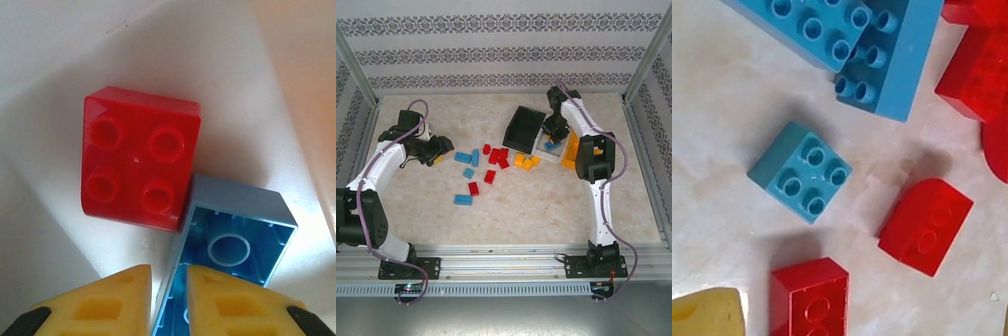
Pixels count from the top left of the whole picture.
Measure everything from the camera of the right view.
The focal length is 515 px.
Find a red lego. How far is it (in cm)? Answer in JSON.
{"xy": [809, 315], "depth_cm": 23.9}
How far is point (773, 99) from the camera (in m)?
0.226
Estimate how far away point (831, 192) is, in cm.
23.2
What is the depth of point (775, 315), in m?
0.243
